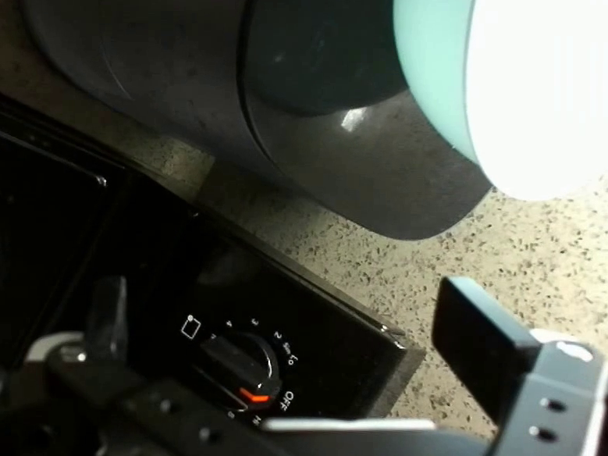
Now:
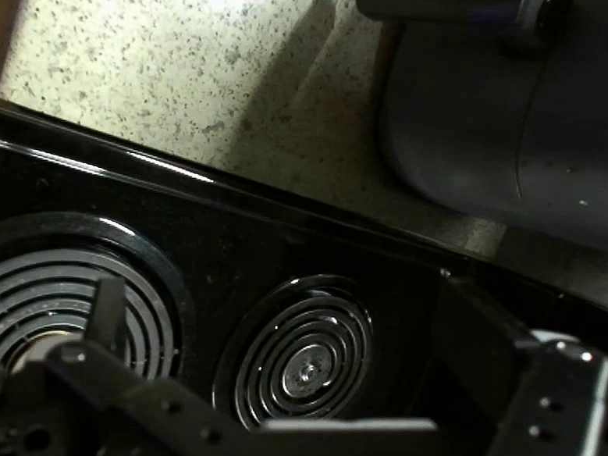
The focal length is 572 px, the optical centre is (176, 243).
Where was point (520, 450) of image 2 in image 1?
on the gripper
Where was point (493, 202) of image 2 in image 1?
[102, 82]
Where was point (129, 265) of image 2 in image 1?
out of view
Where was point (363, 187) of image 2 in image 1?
[16, 66]
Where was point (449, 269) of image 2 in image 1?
[106, 179]
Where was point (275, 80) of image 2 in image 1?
out of view
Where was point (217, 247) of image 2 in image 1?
out of view
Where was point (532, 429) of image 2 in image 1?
on the gripper
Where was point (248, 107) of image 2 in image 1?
out of view
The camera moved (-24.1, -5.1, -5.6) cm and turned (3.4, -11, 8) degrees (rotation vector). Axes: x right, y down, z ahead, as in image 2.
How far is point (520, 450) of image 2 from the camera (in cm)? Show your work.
In image 1: it moves with the camera, so can't triangulate
Depth ≈ 8.2 cm
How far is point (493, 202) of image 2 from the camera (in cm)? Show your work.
In image 1: (102, 82)
Lens distortion: small
Corrected for the turn = (102, 82) rotated by (-3.4, 11, -8) degrees = (193, 123)
Shift in x = 193 - 493 = -300 px
Pixels from centre = 193 - 176 = 17 px
Depth = (focal length * move right - pixels from centre * move ahead) / shift = (572 * (-24.1) - 17 * (-5.6)) / (-300) = (-13785.2 - (-95.2)) / (-300) = -13690 / (-300) = 45.6 cm
